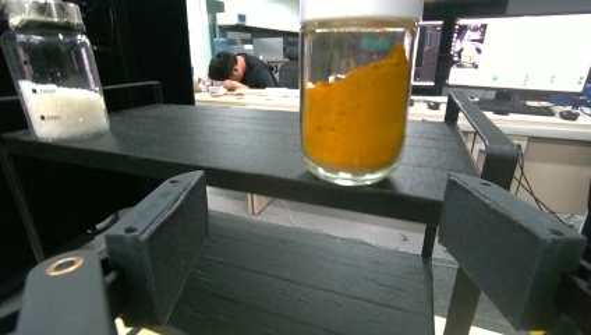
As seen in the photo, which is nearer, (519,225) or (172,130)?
(519,225)

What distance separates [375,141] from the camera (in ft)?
0.51

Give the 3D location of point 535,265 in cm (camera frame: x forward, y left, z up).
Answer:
(6.5, -5.2, -2.1)

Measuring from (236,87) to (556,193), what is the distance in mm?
1911

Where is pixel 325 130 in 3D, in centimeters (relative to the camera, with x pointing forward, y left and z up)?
(15.8, -1.6, 2.0)

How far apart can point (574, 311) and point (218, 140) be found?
23.4 centimetres

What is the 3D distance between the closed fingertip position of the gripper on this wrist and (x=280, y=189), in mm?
69

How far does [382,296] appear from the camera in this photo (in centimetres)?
30.8

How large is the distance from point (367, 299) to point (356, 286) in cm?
1.9

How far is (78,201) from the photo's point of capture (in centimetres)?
136.9

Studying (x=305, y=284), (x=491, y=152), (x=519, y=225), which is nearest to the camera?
(x=519, y=225)

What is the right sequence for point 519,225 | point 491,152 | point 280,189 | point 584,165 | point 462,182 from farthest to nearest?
point 584,165 → point 280,189 → point 491,152 → point 462,182 → point 519,225

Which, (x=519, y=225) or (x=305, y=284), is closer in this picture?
(x=519, y=225)

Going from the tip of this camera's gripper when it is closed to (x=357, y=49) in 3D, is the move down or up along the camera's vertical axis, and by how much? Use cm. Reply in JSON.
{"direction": "up", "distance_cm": 6.4}

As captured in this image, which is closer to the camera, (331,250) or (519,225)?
(519,225)

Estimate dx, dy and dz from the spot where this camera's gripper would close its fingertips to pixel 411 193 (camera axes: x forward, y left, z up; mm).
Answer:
(45, -52, -5)

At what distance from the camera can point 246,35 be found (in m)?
4.40

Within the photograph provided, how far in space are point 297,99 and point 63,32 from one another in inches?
62.98

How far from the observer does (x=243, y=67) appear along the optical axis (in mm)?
2319

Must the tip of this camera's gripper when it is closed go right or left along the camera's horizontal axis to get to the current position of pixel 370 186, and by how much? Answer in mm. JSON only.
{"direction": "right", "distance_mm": 32}

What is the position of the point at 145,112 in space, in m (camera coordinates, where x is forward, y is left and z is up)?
(0.397, 0.196, 0.074)

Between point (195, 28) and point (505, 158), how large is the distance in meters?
4.26

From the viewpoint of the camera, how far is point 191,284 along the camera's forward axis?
328mm

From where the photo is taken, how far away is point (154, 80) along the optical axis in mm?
1406

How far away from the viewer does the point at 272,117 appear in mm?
350

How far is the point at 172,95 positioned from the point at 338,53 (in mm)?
1423

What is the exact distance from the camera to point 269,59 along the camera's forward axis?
12.688ft
